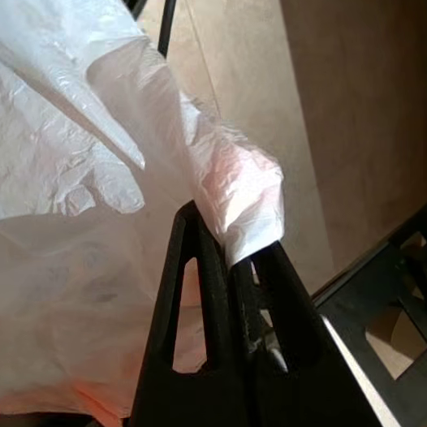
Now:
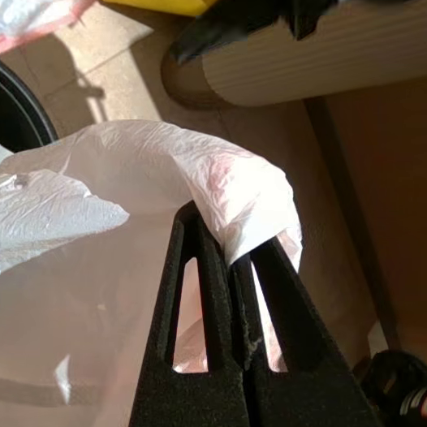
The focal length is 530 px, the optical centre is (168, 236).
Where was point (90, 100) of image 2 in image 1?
out of view
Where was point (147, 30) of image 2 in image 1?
out of view
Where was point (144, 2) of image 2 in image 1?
out of view
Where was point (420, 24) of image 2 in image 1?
out of view
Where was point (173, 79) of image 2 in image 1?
out of view
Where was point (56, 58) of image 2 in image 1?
out of view
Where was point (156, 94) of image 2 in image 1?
out of view
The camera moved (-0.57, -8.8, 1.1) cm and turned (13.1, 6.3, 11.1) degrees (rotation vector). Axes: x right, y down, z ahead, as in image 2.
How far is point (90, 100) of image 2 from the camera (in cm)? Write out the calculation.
Same point in image 1: out of view, so can't triangulate
Depth by eye ≈ 83.9 cm
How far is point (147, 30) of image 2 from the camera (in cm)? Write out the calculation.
Same point in image 1: out of view, so can't triangulate
Depth by eye ≈ 91.0 cm
